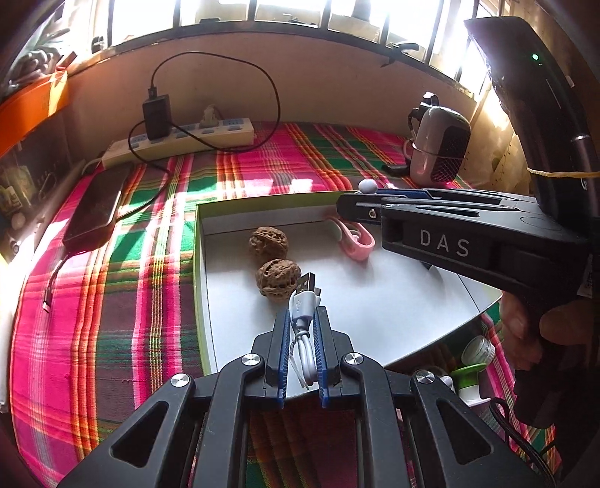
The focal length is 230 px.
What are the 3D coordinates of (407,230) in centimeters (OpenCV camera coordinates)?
(4.1, -0.9, 8.1)

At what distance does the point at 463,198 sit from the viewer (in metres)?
0.11

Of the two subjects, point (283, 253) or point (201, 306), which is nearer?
point (201, 306)

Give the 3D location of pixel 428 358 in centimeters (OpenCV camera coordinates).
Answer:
(9.8, 7.9, 14.4)

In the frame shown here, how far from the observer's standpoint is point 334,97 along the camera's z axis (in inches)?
15.88

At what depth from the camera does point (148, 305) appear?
5.69 inches

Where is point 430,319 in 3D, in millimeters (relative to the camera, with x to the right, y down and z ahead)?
(110, 54, 167)

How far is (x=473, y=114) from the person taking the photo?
0.47 meters

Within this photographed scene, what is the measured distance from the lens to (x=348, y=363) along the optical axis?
7.4 centimetres

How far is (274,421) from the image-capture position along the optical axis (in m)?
0.11

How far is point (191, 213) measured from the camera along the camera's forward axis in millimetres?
209

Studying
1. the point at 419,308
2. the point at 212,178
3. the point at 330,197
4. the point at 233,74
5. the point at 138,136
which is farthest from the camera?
the point at 233,74

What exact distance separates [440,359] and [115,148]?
503 millimetres

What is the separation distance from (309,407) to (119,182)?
1.034ft

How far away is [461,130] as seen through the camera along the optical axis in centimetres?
24.4

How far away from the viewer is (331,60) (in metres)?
0.33

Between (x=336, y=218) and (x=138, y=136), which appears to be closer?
(x=336, y=218)

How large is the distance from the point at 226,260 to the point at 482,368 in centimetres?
21.6

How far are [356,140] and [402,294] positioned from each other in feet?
1.11

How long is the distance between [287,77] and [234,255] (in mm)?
381

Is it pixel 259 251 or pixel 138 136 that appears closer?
pixel 259 251

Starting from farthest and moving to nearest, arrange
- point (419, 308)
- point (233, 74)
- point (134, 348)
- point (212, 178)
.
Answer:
point (233, 74) → point (212, 178) → point (419, 308) → point (134, 348)

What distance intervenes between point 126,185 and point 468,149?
885 millimetres
